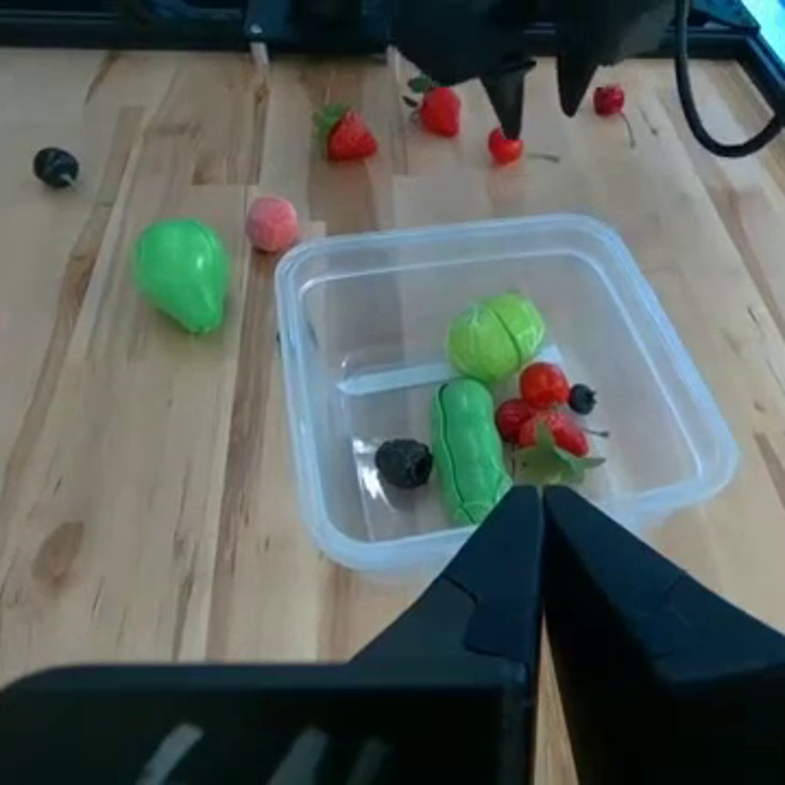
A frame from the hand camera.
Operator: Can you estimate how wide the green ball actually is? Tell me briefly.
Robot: I'd put it at 53 millimeters.
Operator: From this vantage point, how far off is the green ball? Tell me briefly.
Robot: Approximately 356 millimeters.
